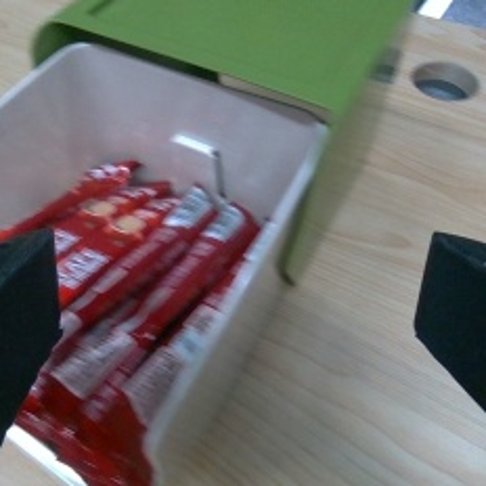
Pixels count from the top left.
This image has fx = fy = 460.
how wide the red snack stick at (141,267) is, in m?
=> approximately 0.015 m
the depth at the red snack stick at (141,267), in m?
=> approximately 0.191 m
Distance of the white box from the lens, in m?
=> approximately 0.238 m
